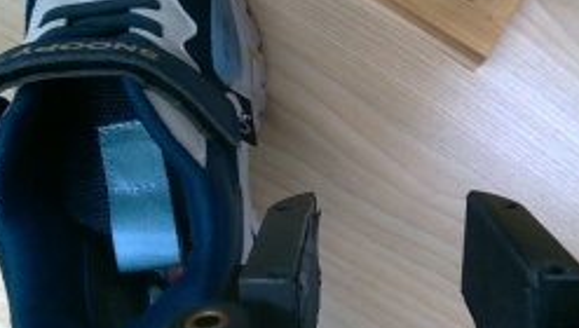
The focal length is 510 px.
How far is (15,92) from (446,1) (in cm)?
18.2

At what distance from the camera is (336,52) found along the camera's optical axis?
251 millimetres

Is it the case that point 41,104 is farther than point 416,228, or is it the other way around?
point 416,228

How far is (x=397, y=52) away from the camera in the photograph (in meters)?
0.248

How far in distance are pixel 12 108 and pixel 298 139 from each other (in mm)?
119

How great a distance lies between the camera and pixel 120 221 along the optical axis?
0.181m

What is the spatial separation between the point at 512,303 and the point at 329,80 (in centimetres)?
18.4

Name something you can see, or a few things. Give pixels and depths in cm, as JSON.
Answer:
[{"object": "sneaker", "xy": [113, 186], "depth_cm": 18.5}]

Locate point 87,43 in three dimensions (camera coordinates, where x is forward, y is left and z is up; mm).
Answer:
(162, 59, 36)

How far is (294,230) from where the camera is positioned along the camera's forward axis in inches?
3.58

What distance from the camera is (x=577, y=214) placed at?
0.737ft

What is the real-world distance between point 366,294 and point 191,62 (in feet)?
0.406

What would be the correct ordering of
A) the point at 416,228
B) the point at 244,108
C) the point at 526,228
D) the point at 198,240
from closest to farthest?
the point at 526,228
the point at 198,240
the point at 244,108
the point at 416,228

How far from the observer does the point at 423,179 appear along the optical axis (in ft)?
0.770

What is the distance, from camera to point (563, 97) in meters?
0.236

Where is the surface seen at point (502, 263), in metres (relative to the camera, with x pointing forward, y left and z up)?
(0.079, -0.035, -0.016)

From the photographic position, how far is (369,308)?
0.741 feet

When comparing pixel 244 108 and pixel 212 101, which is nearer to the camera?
pixel 212 101
